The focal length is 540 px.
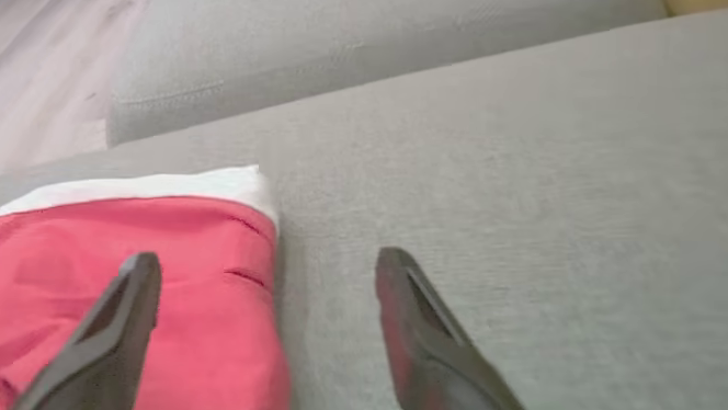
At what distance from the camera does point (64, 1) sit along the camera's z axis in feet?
6.894

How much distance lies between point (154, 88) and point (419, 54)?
0.865ft

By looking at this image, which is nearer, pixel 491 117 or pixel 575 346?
pixel 575 346

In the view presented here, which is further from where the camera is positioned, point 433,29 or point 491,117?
point 433,29

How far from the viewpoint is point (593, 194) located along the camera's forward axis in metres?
0.256

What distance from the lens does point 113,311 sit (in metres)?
0.085

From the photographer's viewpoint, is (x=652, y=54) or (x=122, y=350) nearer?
(x=122, y=350)

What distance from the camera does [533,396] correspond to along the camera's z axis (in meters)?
0.190

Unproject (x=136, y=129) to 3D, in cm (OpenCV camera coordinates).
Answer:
(-23.4, -7.9, 53.3)

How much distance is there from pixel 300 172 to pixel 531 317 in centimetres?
14.4

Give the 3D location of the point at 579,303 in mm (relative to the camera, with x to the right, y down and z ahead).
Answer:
(78, 36, 215)

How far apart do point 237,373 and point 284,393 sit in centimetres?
1.8

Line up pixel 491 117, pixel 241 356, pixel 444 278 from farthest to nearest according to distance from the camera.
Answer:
1. pixel 491 117
2. pixel 444 278
3. pixel 241 356

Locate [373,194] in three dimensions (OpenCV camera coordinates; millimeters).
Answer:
(4, -5, 277)

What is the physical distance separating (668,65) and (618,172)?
0.340 ft

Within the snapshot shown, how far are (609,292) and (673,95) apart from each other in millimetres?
140

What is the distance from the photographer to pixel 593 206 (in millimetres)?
250

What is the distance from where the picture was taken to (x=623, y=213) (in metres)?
0.246

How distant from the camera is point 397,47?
0.510 meters

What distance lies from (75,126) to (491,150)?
1248 mm

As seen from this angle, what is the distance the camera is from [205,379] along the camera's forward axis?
0.549ft

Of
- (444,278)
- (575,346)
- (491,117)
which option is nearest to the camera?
(575,346)

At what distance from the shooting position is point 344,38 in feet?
1.688
